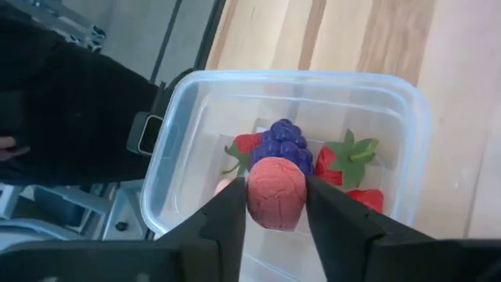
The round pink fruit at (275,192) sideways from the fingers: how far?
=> Left: 0.2 cm
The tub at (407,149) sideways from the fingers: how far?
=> Right: 5.6 cm
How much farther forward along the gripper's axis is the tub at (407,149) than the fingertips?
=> 0.5 cm
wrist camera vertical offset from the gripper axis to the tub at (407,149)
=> Up: 1.5 cm
